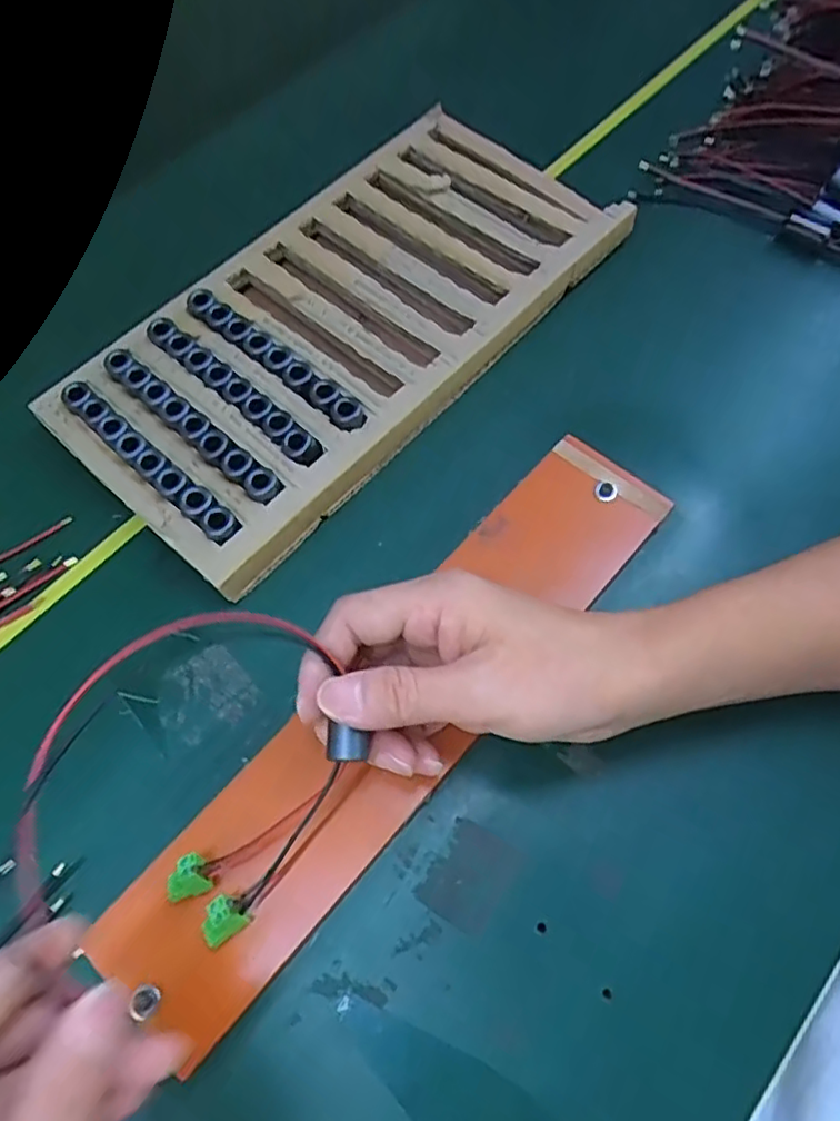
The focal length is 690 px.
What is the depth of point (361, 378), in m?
0.414
